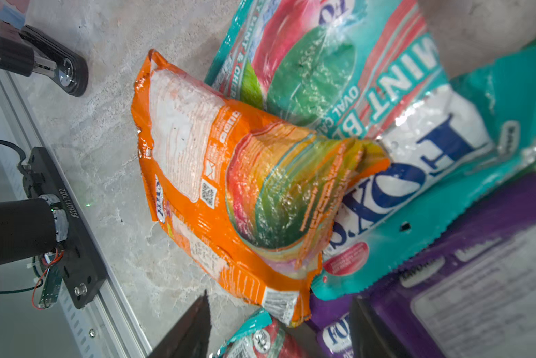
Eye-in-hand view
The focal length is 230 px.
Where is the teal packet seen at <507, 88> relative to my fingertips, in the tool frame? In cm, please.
7 cm to the right, 8 cm up and 2 cm forward

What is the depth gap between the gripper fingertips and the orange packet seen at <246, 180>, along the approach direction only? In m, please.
0.03 m

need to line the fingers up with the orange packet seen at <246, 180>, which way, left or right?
left

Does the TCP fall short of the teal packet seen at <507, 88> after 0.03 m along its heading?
no

